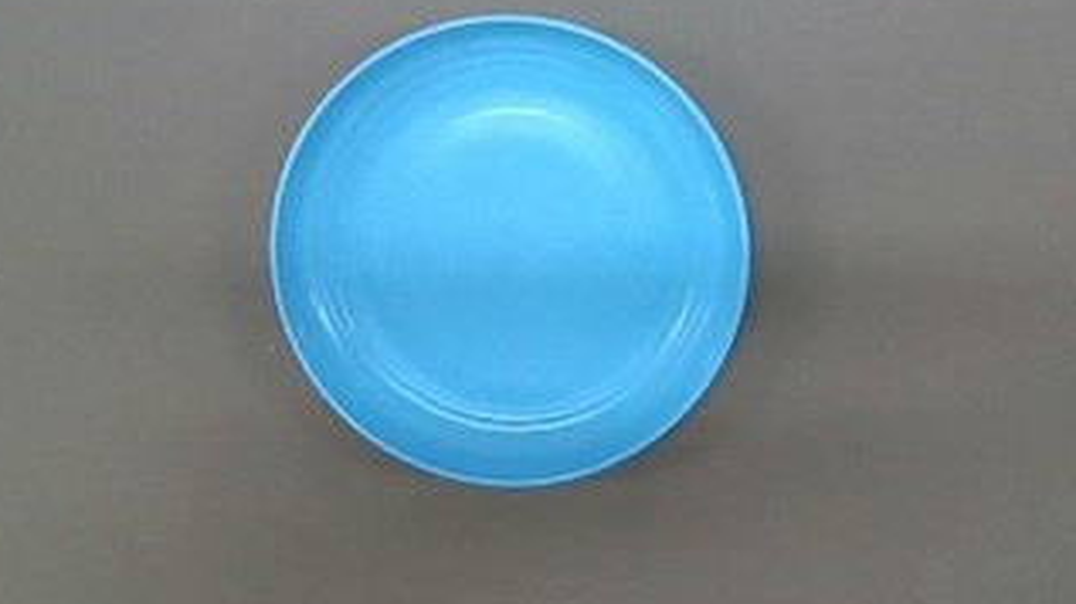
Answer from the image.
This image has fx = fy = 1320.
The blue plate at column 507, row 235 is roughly 19.8 centimeters across.
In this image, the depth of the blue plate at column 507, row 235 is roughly 56.3 centimeters.
